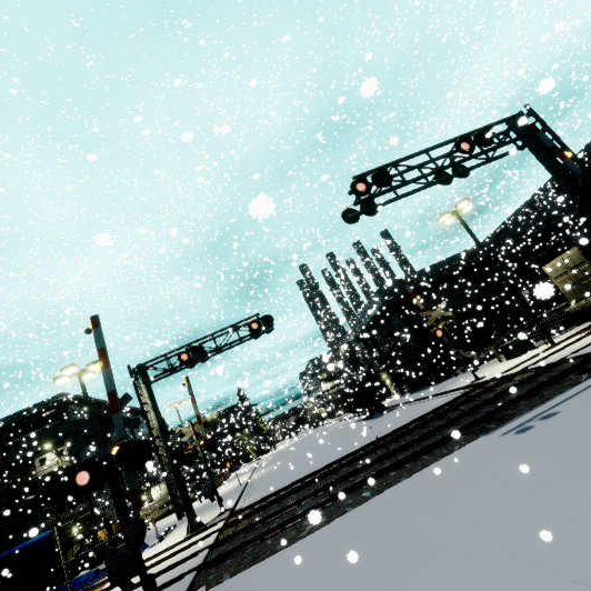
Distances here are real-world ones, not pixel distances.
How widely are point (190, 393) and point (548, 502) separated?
58.6ft

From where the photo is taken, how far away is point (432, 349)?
1401 inches

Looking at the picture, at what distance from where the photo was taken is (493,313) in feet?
123

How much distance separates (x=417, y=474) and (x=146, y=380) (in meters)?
14.3

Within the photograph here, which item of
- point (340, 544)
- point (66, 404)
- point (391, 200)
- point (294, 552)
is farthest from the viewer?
point (66, 404)

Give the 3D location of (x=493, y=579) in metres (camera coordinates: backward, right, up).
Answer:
(-4.18, 2.33, -3.37)

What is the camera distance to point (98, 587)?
1402 cm

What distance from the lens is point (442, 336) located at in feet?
72.7

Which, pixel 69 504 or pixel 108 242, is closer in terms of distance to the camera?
pixel 108 242

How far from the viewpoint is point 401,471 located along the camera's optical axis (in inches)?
410

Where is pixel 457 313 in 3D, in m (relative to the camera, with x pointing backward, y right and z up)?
(-37.18, 16.38, -2.01)

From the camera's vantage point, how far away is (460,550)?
5.11 metres

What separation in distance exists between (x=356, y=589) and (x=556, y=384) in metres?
10.1

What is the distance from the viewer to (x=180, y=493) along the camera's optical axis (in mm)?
16707

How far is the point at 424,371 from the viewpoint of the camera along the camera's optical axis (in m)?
36.6

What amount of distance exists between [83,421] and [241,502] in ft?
47.5

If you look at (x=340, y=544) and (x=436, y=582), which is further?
(x=340, y=544)

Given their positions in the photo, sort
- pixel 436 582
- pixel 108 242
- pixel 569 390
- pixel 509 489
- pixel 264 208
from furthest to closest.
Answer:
pixel 569 390, pixel 509 489, pixel 436 582, pixel 108 242, pixel 264 208

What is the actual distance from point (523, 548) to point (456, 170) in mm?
13245

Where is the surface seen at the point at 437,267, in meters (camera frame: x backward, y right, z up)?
(-37.97, 14.59, 2.81)

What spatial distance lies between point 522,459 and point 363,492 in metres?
4.45

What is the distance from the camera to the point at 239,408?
76.4 m

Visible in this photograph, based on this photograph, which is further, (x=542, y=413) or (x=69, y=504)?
(x=69, y=504)
